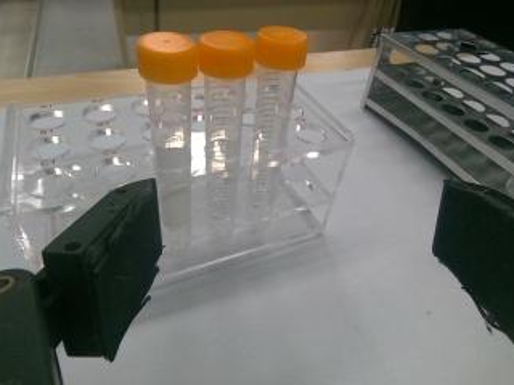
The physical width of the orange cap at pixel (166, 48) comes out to 0.8 inches.
